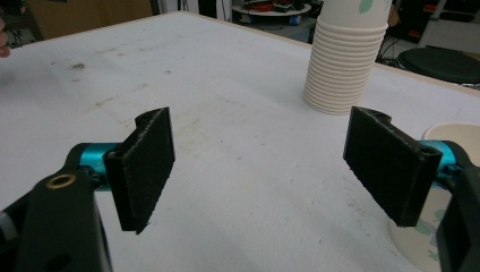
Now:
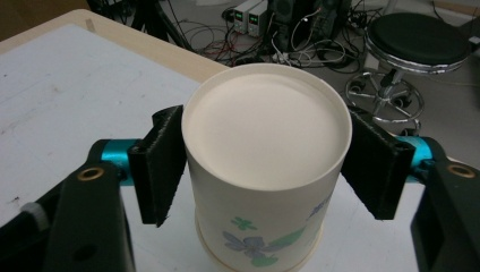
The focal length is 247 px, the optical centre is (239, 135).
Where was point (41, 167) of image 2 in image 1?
[179, 61]
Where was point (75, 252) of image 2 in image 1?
on the gripper
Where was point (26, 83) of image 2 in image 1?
[158, 32]
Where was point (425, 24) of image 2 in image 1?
[450, 56]
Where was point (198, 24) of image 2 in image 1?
hidden
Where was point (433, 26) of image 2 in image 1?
[458, 58]
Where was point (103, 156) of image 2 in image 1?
on the gripper
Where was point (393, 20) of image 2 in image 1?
[421, 52]
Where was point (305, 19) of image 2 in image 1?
hidden
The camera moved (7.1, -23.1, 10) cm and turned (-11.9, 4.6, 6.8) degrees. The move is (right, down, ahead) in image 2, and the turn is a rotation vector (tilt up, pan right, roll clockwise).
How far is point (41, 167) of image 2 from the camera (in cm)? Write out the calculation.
In image 1: (179, 61)
Lens distortion: small
Without the rotation = (179, 61) rotated by (11.9, -4.6, -6.8) degrees = (138, 8)
Shift in y = 8 - 167 = -159 px
Pixels from centre = 8 - 135 = -127 px
Depth = (focal length * move down - pixels from centre * move ahead) / shift = (247 * (-23.1) - (-127) * 10) / (-159) = (-5705.7 - (-1270)) / (-159) = -4435.7 / (-159) = 27.9 cm
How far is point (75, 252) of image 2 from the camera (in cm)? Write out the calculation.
In image 1: it moves with the camera, so can't triangulate
Depth by eye: about 4.4 cm
